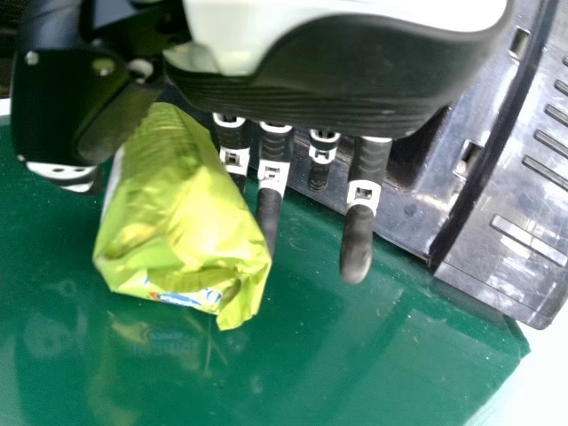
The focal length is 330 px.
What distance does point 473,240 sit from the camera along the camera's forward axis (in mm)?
181

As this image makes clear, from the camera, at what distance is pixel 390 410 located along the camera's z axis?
0.303 ft

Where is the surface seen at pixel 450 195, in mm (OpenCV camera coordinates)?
(107, 3, 211)

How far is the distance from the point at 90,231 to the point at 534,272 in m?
0.24

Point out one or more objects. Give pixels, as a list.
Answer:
- biscuit packet (182, 209)

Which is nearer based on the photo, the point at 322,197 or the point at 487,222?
the point at 487,222

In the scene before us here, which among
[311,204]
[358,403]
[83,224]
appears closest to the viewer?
[358,403]

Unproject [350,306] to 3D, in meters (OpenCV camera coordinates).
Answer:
(0.025, 0.055, 0.148)

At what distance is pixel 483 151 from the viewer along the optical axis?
0.20 metres

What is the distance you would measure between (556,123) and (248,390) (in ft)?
0.69

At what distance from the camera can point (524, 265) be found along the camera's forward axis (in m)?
0.17

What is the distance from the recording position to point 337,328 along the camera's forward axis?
0.419 ft

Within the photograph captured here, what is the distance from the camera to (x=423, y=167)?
0.22 metres

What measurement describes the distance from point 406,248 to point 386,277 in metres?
0.05

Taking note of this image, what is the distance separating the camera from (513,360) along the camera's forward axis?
0.15 meters

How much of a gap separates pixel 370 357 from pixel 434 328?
0.189 ft

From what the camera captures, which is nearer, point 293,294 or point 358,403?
point 358,403

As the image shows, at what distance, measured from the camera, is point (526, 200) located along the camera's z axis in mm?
166
